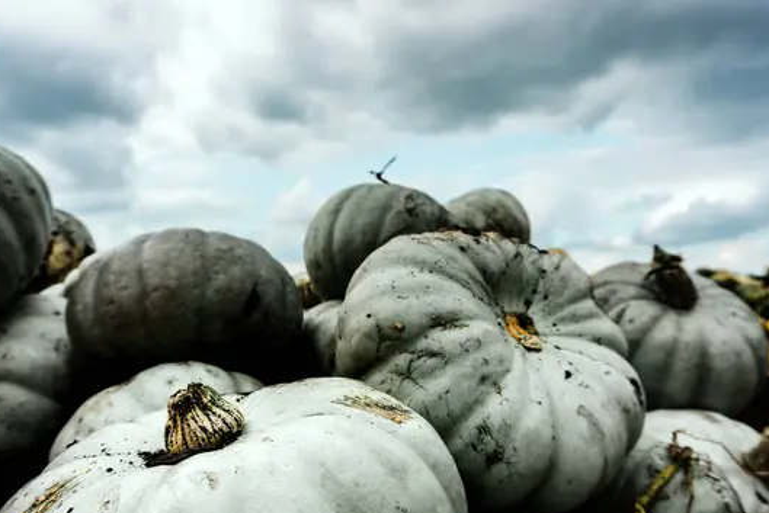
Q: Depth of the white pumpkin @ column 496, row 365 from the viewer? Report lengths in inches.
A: About 35.4 in.
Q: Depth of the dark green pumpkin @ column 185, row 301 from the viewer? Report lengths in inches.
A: About 40.7 in.
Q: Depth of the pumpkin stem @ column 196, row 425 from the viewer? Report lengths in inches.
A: About 28.9 in.
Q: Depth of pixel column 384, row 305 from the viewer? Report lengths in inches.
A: About 35.9 in.
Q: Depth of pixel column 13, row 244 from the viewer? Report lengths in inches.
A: About 42.6 in.
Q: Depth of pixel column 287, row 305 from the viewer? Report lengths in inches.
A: About 43.7 in.
